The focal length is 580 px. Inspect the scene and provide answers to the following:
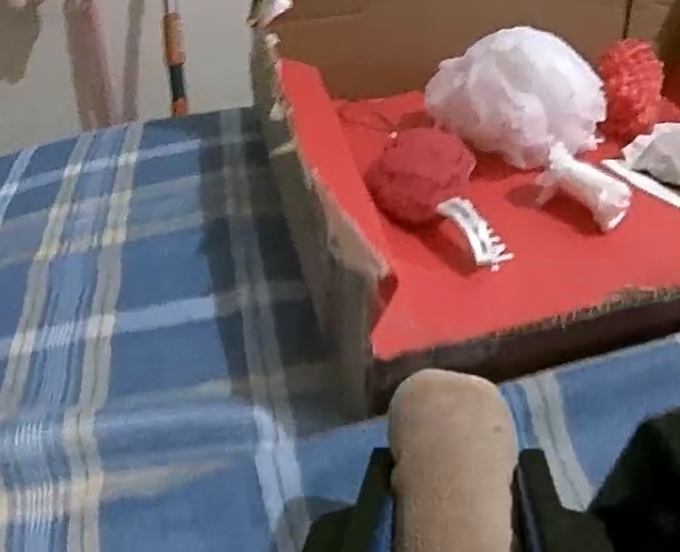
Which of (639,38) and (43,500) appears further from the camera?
(639,38)

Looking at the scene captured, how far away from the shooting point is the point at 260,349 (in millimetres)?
209

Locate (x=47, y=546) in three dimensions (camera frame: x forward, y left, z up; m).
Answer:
(0.148, 0.095, -0.079)

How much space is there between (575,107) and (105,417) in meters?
0.262

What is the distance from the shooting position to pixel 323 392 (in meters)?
0.191

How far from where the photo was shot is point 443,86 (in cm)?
31.4

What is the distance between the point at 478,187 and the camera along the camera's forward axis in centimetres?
29.0

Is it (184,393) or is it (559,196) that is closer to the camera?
(184,393)

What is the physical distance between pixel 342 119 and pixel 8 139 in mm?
1118

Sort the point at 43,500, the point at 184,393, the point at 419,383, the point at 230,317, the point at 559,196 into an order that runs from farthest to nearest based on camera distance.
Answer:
the point at 559,196 → the point at 230,317 → the point at 184,393 → the point at 43,500 → the point at 419,383

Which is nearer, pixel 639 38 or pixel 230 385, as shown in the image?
pixel 230 385

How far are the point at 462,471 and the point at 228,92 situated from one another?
122.6 cm

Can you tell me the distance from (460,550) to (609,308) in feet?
0.337

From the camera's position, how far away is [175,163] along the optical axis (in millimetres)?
327

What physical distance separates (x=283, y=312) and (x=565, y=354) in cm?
10.7

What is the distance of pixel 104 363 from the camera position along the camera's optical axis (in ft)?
0.678

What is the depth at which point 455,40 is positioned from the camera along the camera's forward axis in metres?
0.372

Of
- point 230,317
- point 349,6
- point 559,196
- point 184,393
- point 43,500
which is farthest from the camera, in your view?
point 349,6

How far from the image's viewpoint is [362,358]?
0.160 meters

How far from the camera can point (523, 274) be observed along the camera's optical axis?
23.5 cm

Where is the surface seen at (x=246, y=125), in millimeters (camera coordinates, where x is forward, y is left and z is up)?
(362, 63, 96)

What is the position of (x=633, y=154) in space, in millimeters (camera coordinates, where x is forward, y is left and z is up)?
(309, -172, 76)

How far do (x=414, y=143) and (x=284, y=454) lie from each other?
157 millimetres
